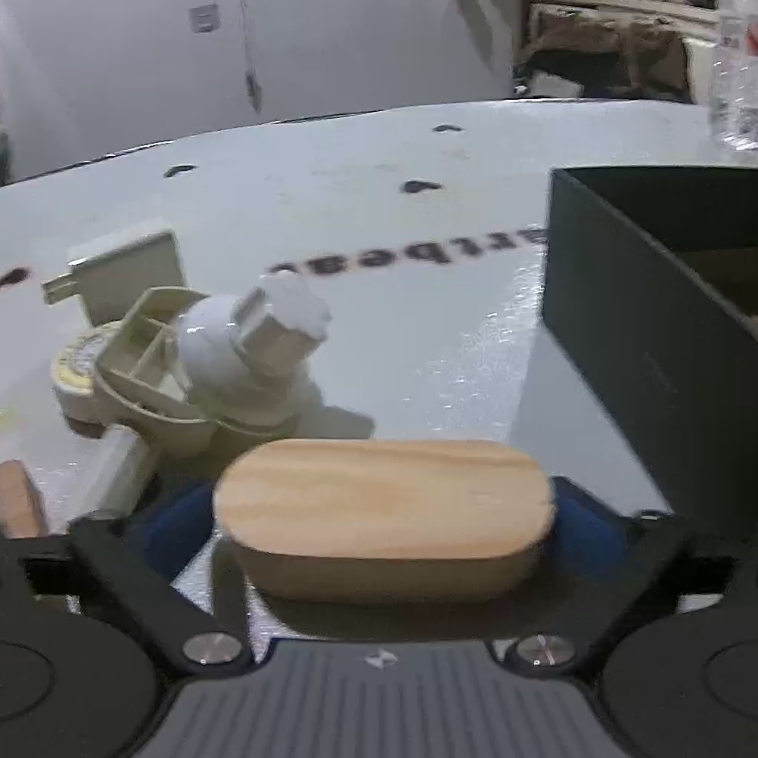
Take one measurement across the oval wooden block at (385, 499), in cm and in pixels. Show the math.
Real span ~ 4.3 cm
Endpoints: (384, 604), (386, 440)
Span in the image = sqrt((386 - 384)**2 + (604 - 440)**2) = 164 px
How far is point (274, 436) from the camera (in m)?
0.189
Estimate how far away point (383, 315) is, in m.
0.254
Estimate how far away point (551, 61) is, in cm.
108.8
